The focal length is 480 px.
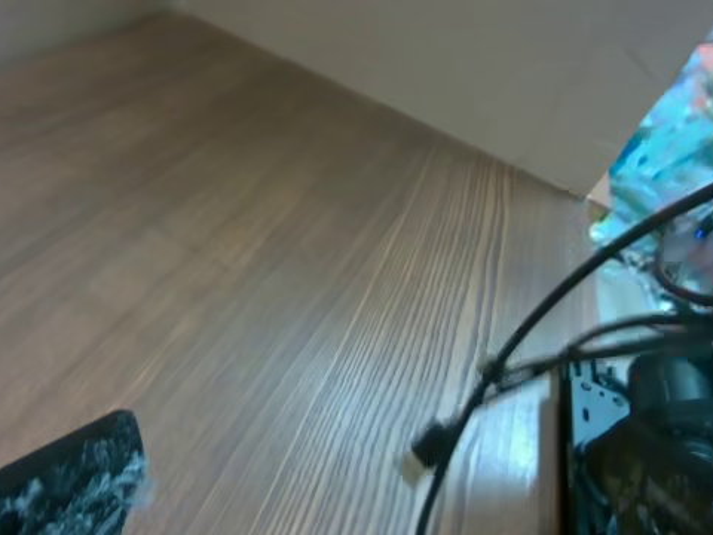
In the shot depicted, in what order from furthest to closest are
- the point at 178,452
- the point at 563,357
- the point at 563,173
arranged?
the point at 563,173
the point at 563,357
the point at 178,452

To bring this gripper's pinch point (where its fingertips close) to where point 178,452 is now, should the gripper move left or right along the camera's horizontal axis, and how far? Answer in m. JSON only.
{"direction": "left", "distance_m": 0.130}

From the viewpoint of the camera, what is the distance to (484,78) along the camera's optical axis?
0.761 metres

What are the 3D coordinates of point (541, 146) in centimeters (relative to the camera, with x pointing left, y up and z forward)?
(-31.2, 20.4, 79.5)

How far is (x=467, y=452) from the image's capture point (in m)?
0.414

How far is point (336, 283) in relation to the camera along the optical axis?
1.667ft

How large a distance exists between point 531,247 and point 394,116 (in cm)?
32.7

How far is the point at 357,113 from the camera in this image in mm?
784

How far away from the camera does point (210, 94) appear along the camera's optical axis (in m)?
0.691

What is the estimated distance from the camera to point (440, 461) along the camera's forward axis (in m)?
0.400

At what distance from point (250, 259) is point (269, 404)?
0.162 metres

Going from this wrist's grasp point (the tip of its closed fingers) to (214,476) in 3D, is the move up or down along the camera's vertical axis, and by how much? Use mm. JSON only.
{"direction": "down", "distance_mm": 114}

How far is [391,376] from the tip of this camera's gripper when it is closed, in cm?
35.8

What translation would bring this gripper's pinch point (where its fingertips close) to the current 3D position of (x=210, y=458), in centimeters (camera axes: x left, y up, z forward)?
(10.9, -10.4, 25.6)

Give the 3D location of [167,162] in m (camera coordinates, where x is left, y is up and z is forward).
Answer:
(0.216, 0.120, 0.561)

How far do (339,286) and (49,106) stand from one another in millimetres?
401

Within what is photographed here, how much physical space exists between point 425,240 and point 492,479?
29.5cm

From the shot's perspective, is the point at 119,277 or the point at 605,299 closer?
the point at 119,277

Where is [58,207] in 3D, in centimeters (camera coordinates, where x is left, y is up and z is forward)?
(28.5, 5.8, 47.2)

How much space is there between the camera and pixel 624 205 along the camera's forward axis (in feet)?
7.813

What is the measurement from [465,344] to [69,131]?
1.629ft

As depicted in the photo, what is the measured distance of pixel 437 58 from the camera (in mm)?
768

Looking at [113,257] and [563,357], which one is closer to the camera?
[113,257]

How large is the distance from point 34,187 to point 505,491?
51.9 cm

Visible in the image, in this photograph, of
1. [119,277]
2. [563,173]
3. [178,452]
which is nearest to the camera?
[178,452]

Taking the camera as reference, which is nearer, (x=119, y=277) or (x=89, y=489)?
(x=89, y=489)

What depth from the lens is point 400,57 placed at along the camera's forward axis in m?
0.785
